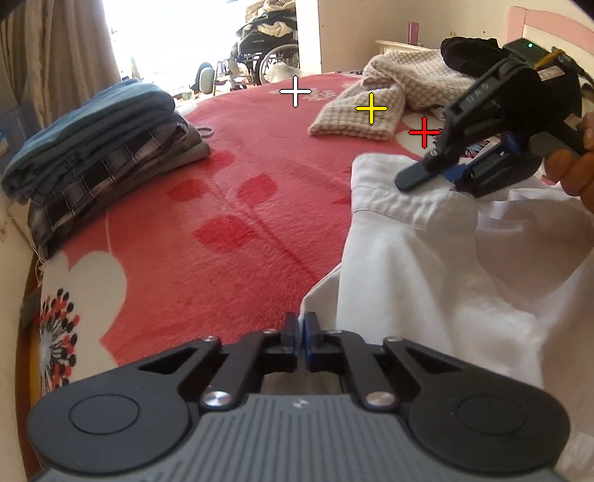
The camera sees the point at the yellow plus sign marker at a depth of 37.0 centimeters.
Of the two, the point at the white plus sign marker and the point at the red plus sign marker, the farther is the point at the white plus sign marker.
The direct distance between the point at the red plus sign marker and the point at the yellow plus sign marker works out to 8.9 centimeters.
